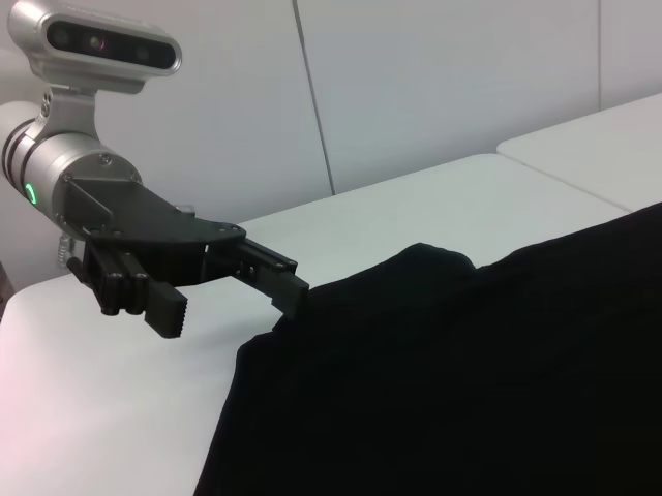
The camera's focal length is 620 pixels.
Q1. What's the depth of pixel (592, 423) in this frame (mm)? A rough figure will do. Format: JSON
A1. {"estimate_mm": 363}

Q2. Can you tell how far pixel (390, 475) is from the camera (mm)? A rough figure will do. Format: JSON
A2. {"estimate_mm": 356}

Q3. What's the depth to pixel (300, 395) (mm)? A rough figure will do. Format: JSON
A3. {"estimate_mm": 427}

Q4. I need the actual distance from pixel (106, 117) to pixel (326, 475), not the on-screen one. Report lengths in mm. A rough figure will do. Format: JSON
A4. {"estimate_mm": 493}

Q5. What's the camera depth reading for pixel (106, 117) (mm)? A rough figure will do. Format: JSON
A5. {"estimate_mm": 690}

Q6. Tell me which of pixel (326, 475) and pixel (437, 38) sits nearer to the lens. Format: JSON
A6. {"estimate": "pixel (326, 475)"}

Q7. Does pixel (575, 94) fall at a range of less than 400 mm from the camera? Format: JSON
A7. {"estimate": false}

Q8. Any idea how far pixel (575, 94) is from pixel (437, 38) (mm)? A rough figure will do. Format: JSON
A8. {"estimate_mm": 218}

